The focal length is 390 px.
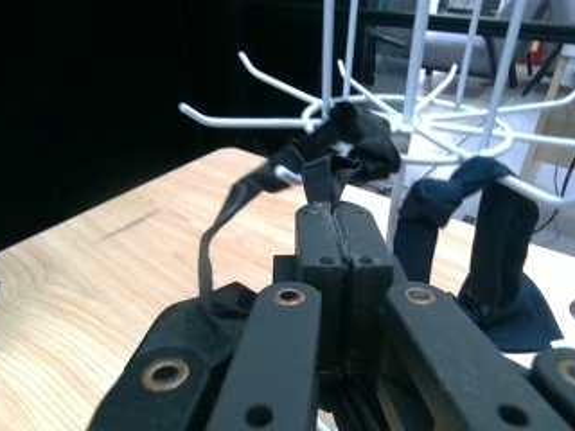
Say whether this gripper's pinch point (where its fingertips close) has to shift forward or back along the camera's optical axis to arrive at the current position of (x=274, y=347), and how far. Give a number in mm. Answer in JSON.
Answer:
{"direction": "back", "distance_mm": 54}

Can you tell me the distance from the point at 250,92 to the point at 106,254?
112.1 cm

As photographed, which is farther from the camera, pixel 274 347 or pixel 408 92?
pixel 408 92

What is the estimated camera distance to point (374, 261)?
8.0cm

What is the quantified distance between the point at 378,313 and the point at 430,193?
71mm

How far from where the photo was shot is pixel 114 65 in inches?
41.61

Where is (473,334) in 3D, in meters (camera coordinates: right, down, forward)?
(0.029, 0.019, 0.060)

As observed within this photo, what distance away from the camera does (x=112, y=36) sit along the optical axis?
103.1 centimetres

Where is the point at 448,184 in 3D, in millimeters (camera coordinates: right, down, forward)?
(57, -11, 137)

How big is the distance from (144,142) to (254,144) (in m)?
0.44

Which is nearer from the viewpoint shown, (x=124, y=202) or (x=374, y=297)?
(x=374, y=297)

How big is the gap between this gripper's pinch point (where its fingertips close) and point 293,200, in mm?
410

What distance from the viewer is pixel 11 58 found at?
2.803ft

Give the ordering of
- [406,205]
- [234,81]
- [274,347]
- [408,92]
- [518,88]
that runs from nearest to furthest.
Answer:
1. [274,347]
2. [406,205]
3. [408,92]
4. [234,81]
5. [518,88]

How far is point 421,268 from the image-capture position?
0.526ft

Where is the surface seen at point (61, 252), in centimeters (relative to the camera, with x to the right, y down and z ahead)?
(-25.0, 4.1, 43.9)

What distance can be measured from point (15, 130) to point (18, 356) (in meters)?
0.77

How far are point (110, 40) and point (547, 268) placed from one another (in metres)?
1.10

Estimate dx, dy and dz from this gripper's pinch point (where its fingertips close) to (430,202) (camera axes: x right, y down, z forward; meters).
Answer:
(0.038, -0.011, 0.024)

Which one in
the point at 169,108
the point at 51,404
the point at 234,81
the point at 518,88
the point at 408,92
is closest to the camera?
the point at 408,92

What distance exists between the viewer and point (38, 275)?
0.41 m

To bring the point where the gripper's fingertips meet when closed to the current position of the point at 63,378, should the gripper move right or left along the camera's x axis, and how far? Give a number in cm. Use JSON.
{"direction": "left", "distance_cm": 18.6}

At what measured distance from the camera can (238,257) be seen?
424 millimetres

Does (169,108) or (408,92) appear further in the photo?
(169,108)

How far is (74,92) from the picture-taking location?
3.245ft

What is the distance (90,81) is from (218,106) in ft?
1.64

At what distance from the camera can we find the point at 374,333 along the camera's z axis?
8.1 cm
